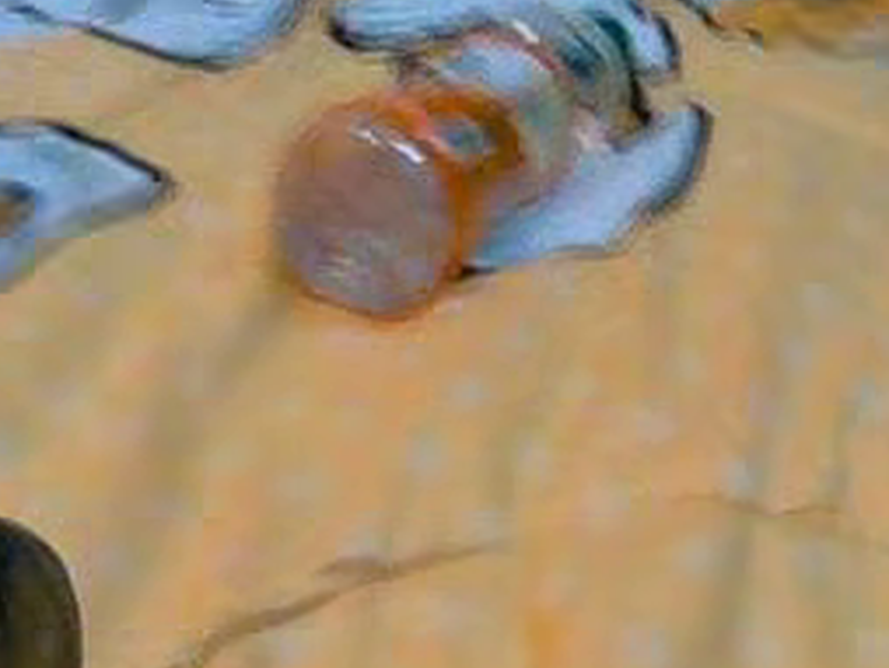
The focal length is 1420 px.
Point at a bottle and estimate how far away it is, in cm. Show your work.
Pixel: (407, 173)
Edge pixels: (394, 87), (505, 212)
Size in pixels = sqrt((505 - 394)^2 + (212 - 87)^2) = 167 px
Actual size: about 4.4 cm
Distance from the camera = focal length * actual size / size in pixels = 1420 * 4.4 / 167 = 37.4 cm
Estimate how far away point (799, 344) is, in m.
0.355
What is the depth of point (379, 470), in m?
0.302
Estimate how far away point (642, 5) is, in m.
0.563
